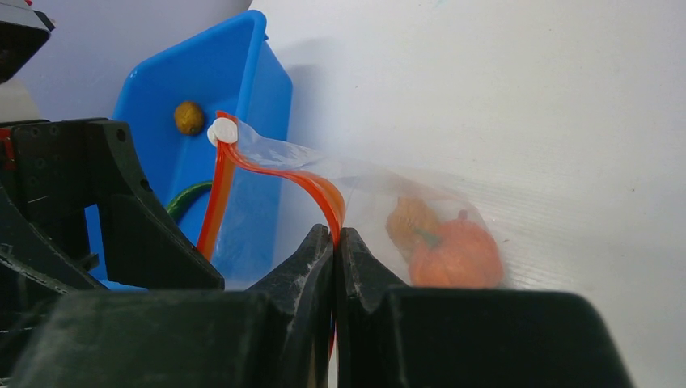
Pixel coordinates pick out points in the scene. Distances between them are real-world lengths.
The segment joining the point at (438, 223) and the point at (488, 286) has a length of 0.08 m.
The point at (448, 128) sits 0.42 m from the camera.
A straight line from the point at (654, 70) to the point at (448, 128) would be 0.20 m long.
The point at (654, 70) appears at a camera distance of 0.34 m.
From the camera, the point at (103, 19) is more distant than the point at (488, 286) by 0.25 m.
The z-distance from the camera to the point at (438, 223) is 0.37 m.
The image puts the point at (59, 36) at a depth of 0.54 m.
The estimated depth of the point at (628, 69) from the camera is 0.35 m.
